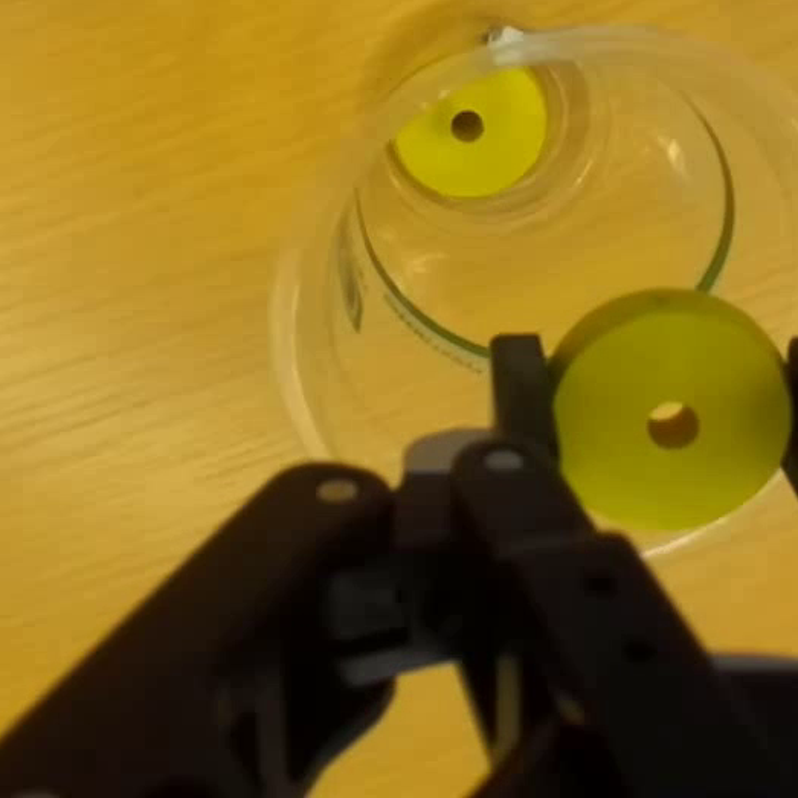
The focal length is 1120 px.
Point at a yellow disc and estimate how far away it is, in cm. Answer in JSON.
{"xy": [676, 414], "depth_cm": 16.9}
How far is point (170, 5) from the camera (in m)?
0.250
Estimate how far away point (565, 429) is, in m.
0.165
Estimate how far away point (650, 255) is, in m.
0.293
